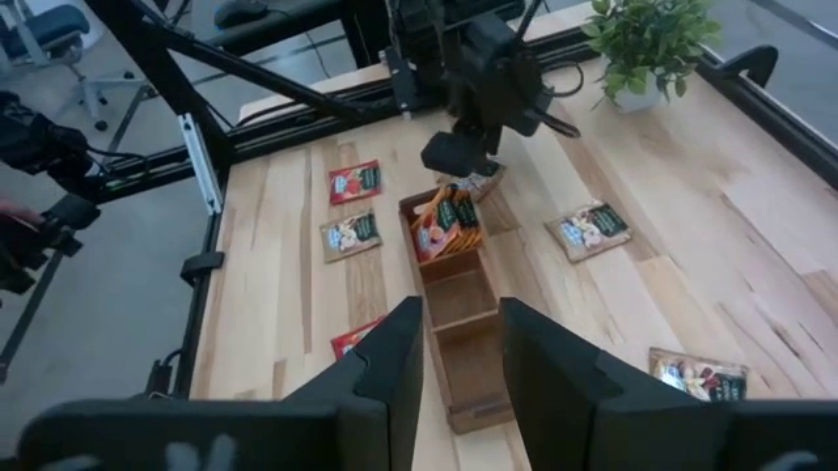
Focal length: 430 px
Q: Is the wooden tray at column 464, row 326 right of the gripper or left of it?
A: right
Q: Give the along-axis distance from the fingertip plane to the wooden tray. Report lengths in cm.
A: 24.3 cm
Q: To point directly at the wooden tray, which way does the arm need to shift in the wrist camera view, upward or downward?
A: down
